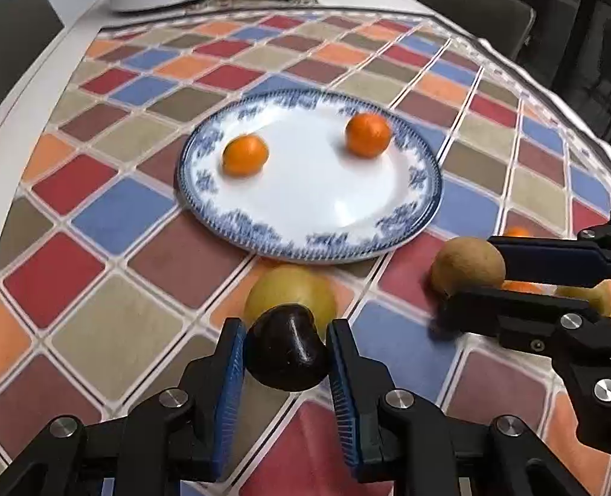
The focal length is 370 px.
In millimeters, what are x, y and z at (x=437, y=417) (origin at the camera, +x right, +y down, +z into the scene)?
(29, 37, 72)

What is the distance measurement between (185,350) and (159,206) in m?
0.12

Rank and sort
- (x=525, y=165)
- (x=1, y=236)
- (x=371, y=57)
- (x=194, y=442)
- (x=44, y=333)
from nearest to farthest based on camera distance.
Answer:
(x=194, y=442), (x=44, y=333), (x=1, y=236), (x=525, y=165), (x=371, y=57)

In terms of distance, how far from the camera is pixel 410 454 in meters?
0.06

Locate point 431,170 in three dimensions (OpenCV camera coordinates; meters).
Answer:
(0.106, -0.064, 0.294)

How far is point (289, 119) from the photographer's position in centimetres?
34.1

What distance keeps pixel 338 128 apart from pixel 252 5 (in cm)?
49.0

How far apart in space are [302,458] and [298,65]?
1.419 feet

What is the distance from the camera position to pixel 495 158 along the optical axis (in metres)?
0.34

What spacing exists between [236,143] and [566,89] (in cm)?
154.5

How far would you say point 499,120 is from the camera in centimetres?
39.8

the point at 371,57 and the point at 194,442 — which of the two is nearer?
the point at 194,442

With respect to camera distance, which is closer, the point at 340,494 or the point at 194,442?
the point at 194,442

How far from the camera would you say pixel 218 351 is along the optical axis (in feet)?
0.33

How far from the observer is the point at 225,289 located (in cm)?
22.7

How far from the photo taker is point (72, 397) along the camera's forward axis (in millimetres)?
170

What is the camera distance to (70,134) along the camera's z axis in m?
0.32

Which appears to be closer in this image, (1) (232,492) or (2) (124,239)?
(1) (232,492)

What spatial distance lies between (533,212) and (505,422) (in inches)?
11.44

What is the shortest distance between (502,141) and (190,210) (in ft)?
1.11

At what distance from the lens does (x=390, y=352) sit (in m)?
0.21

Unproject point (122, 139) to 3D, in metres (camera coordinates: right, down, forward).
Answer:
(-0.176, -0.104, 0.318)

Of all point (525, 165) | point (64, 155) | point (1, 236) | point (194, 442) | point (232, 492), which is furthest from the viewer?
point (525, 165)
